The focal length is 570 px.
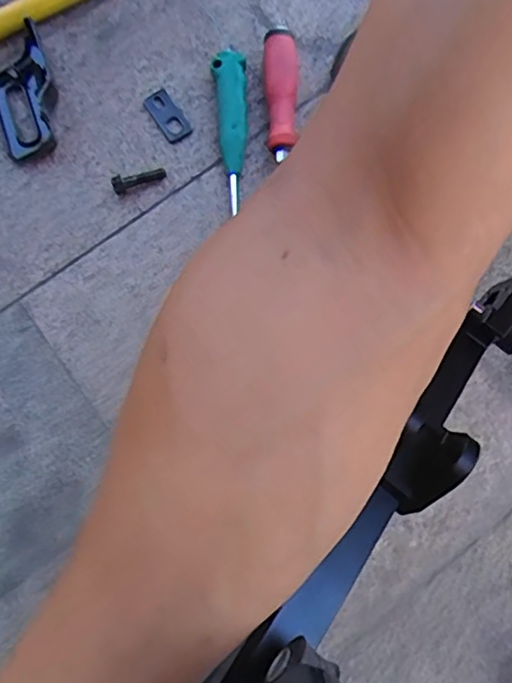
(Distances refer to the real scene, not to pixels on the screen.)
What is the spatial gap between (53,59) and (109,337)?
266 mm

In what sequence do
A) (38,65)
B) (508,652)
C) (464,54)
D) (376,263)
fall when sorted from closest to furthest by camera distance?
(464,54) < (376,263) < (508,652) < (38,65)

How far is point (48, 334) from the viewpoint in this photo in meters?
0.507

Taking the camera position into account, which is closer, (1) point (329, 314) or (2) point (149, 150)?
(1) point (329, 314)

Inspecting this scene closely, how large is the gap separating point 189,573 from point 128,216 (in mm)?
403

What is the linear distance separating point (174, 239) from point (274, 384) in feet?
1.211

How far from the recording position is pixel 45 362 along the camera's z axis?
1.648ft

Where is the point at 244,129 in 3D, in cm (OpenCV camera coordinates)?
(-1.0, -19.2, 51.7)

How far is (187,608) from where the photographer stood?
0.603 ft

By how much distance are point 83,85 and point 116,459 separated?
0.452m

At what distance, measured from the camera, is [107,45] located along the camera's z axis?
54.5 centimetres

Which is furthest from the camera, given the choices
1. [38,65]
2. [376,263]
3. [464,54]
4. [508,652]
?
[38,65]

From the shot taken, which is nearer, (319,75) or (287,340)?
(287,340)

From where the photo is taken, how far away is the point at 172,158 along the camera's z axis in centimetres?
53.2

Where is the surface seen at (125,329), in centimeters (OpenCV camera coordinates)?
(-11.6, -1.1, 51.0)

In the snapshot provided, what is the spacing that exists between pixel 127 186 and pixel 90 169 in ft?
0.126

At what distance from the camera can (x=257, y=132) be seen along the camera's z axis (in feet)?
1.758

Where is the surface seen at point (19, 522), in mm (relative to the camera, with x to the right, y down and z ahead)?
(-198, 152, 485)

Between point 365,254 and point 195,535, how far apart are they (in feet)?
0.329

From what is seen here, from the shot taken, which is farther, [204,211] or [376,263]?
[204,211]

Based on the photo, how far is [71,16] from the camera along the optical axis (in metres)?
0.556

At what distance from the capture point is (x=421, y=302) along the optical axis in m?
0.175

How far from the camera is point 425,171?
0.515 feet
